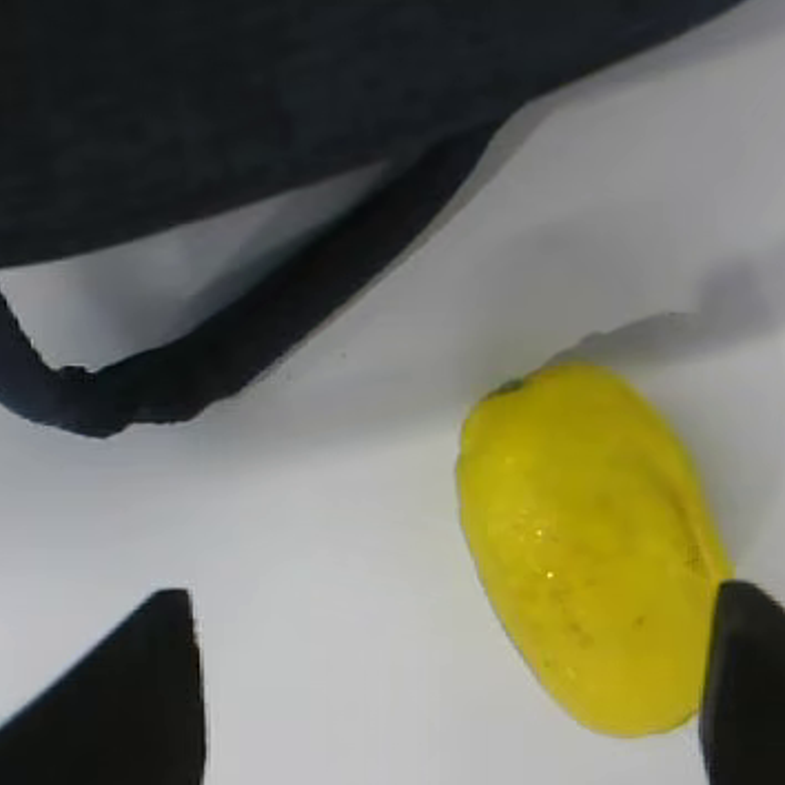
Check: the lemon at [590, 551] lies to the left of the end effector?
No.

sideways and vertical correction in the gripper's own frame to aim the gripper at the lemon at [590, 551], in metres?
Right by 0.026 metres, down by 0.024 metres.

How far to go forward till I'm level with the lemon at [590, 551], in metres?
Approximately 0.064 metres.

